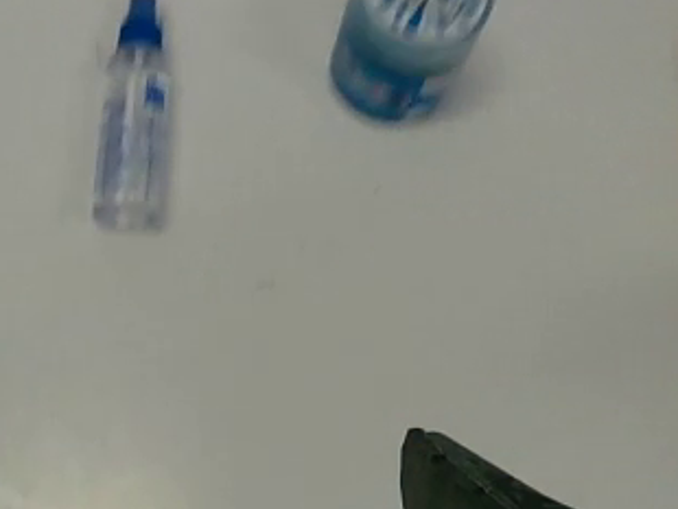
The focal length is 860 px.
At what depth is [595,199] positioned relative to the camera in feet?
1.552

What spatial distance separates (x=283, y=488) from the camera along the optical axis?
15.14 inches

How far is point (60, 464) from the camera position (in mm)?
367

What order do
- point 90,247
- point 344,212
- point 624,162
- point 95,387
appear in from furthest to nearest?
point 624,162
point 344,212
point 90,247
point 95,387

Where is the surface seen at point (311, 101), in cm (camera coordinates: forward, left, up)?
(46.3, 1.6, 7.9)

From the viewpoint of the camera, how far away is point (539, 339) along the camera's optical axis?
43.7 cm

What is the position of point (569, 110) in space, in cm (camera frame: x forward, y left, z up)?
(49.1, -12.0, 7.5)

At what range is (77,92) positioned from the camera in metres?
0.439

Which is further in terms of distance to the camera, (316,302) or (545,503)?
(316,302)

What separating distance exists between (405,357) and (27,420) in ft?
0.594

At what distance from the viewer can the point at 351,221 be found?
44.2 cm

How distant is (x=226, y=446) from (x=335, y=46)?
0.690ft

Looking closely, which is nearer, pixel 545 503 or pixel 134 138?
pixel 545 503

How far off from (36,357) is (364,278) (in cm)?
16.3

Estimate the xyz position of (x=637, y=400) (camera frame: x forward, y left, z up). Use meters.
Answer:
(0.435, -0.142, -0.072)

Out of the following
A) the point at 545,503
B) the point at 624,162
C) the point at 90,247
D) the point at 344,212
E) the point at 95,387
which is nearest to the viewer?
the point at 545,503

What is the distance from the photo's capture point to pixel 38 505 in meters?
0.359

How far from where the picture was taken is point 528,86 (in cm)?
49.2

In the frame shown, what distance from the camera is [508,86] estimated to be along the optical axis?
0.490 m

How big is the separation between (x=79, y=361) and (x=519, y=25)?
302 mm

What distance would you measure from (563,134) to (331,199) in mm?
132

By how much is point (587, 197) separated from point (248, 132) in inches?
7.00
